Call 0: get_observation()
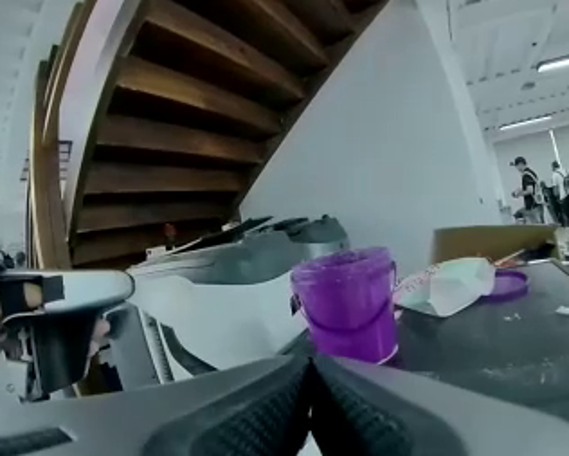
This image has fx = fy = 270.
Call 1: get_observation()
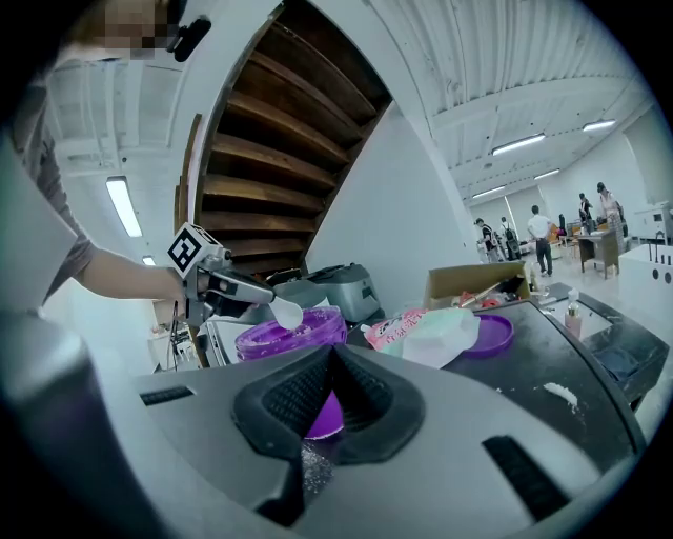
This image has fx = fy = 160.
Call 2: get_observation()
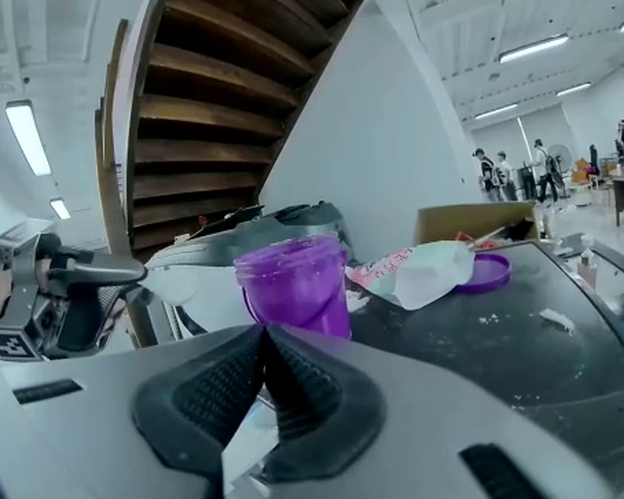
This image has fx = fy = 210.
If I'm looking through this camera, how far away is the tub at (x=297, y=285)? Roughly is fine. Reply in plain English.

It's 25 cm away.

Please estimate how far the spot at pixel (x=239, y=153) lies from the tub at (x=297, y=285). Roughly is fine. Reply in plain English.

Best guess: 156 cm.

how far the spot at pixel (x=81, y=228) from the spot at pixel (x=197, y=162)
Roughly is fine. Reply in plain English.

Best guess: 205 cm.

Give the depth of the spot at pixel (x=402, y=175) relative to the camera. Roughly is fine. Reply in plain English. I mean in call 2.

It's about 133 cm away.

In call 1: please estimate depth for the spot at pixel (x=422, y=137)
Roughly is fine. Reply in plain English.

115 cm.

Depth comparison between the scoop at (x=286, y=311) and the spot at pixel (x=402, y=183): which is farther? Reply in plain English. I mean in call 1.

Farther: the spot at pixel (x=402, y=183)

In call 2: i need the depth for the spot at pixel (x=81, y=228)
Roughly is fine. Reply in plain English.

About 157 cm.

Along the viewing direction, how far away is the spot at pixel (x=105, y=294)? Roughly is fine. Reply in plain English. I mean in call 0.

20 cm or so.

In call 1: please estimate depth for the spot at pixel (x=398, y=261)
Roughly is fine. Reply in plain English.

136 cm.

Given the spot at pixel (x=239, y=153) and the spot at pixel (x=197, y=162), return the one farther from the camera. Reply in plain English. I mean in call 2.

The spot at pixel (x=239, y=153) is the farther one.

